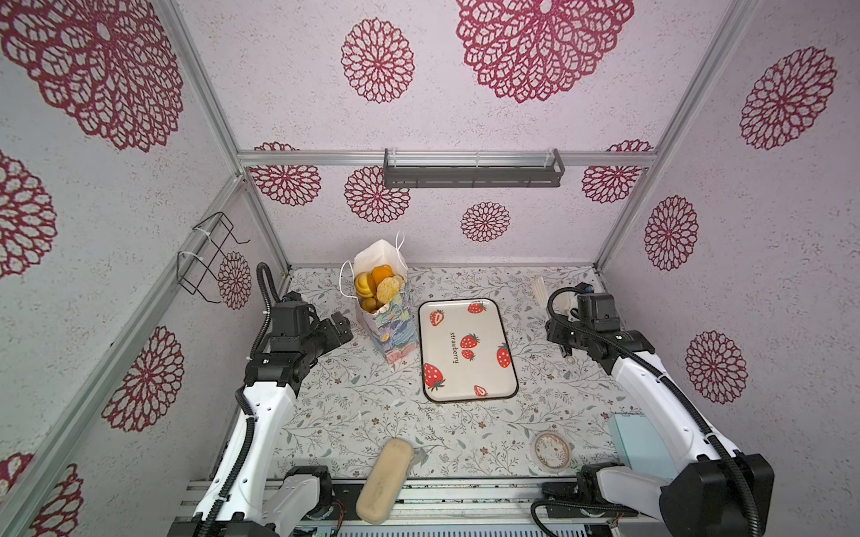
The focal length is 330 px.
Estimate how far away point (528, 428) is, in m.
0.87
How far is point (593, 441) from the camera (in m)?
0.85
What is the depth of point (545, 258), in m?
1.28
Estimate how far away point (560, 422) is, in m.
0.88
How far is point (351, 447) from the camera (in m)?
0.84
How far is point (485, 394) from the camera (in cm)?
92.3
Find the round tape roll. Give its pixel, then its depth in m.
(551, 452), 0.832 m
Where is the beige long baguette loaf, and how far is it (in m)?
(393, 460), 0.792 m
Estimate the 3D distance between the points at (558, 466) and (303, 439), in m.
0.64
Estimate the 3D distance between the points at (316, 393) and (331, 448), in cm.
16.1
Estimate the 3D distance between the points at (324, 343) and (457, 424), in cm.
42.0
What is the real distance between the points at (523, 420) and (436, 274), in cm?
58.1
